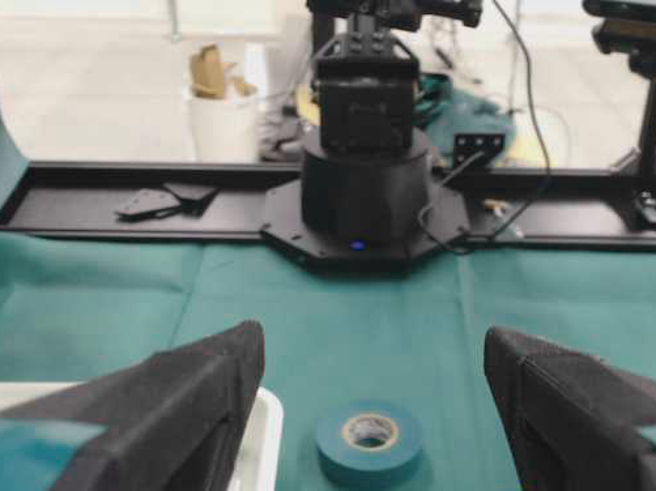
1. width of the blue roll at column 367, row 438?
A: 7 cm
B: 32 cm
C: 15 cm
A
